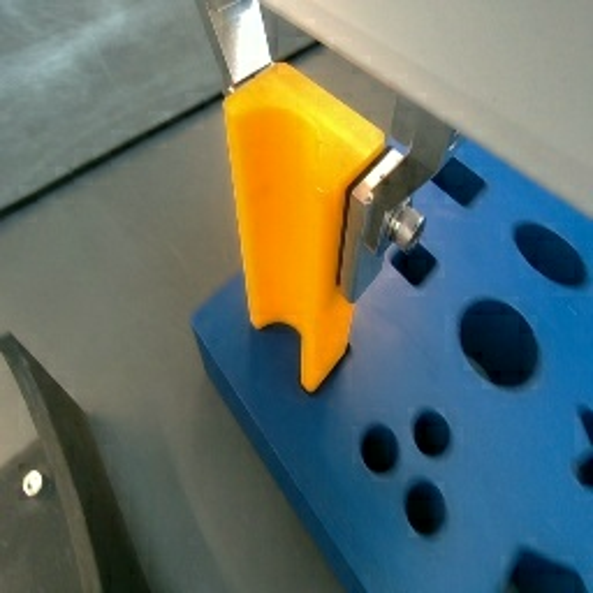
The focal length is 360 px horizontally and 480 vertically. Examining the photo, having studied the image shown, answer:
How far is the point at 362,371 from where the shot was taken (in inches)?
7.36

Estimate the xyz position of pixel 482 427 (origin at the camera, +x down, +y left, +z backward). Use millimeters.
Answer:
(48, -94, -174)

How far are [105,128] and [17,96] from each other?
0.066 meters

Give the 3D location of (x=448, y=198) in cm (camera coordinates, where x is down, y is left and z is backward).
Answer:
(-5.0, -10.7, -24.2)

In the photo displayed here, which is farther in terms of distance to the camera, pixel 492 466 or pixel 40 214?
pixel 40 214

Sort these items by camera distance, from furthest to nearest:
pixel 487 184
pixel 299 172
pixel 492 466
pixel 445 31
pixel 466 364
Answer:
pixel 487 184
pixel 466 364
pixel 492 466
pixel 299 172
pixel 445 31

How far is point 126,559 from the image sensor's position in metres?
0.177

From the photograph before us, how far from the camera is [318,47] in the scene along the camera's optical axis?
0.416 meters

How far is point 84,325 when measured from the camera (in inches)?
10.10

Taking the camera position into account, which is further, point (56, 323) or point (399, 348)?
point (56, 323)

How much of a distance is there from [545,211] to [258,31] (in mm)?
213

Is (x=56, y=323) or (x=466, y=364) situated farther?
(x=56, y=323)

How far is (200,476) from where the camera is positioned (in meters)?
0.213

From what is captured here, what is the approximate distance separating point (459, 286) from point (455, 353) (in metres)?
0.035

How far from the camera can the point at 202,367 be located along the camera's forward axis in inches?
9.58

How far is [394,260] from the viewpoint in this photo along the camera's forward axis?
8.87 inches

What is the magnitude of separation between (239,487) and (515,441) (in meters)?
0.146

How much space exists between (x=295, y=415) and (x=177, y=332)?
116mm

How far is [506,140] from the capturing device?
6.6 centimetres

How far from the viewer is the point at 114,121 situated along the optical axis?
32.8 centimetres

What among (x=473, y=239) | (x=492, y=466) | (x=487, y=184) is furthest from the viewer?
(x=487, y=184)

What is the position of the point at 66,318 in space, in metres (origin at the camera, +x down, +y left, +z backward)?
(0.012, 0.162, -0.259)

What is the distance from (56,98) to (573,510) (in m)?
0.410
